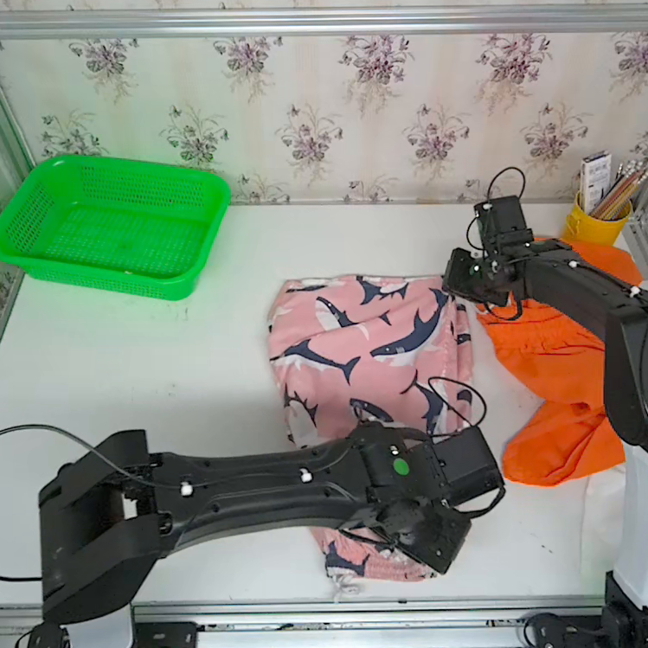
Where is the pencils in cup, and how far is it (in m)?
(606, 190), 1.086 m
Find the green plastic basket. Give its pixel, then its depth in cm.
(128, 227), 118.7 cm
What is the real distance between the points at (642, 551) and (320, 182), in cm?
82.1
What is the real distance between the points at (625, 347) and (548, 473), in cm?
38.5
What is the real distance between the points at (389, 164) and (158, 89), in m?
0.442
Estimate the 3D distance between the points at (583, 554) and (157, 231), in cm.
86.3
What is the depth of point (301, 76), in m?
1.077
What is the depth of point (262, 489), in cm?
47.6
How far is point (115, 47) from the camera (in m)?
1.033
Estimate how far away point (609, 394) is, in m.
0.601
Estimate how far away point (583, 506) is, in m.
0.858
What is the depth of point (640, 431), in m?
0.561
